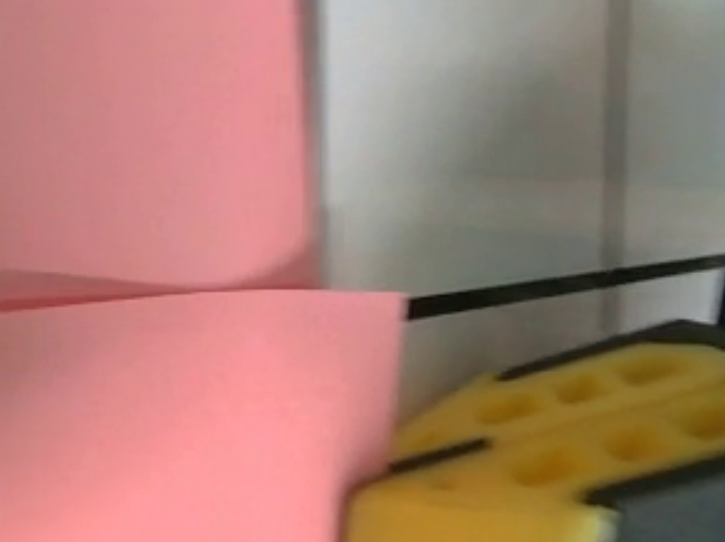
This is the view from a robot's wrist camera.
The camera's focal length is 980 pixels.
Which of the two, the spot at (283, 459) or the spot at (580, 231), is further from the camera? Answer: Between the spot at (283, 459) and the spot at (580, 231), the object deeper in the scene is the spot at (580, 231).
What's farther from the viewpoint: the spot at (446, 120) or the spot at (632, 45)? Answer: Between the spot at (632, 45) and the spot at (446, 120), the one that lies farther from the camera is the spot at (632, 45).
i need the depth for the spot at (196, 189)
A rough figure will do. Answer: From the viewpoint of this photo, the spot at (196, 189) is 14 cm away.
